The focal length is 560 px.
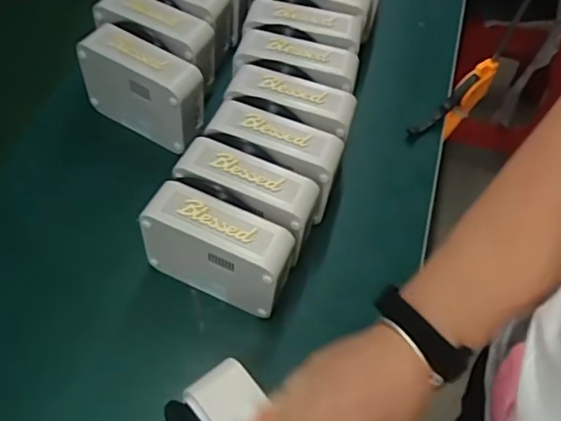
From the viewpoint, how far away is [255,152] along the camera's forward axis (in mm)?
506

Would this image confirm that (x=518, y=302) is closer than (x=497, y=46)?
Yes

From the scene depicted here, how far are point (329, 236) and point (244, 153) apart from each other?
133 mm

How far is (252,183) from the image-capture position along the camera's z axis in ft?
1.584

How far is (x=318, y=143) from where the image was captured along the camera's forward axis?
20.25 inches

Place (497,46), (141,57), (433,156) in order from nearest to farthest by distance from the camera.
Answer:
(141,57)
(433,156)
(497,46)

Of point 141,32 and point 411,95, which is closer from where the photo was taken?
point 141,32

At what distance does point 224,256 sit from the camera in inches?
17.96

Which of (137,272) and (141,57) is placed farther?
(137,272)

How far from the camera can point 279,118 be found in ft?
1.725

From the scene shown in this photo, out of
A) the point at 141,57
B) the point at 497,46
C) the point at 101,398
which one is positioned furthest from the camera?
the point at 497,46

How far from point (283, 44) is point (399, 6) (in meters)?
0.260

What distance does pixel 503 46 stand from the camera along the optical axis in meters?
1.196

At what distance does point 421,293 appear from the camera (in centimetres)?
39.9

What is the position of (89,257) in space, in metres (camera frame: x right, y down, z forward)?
(-0.241, 0.060, 0.714)

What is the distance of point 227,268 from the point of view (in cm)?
47.3

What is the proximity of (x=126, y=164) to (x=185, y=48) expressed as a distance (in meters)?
0.157

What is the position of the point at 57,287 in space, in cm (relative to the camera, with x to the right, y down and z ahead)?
(-28.6, 9.9, 72.2)

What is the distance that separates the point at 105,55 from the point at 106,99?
0.067 metres

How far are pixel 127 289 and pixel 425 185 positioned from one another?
1.287ft

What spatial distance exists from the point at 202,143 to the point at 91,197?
237mm

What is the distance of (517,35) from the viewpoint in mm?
1176

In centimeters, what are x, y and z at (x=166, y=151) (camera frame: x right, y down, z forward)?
(-12.3, -6.5, 61.2)
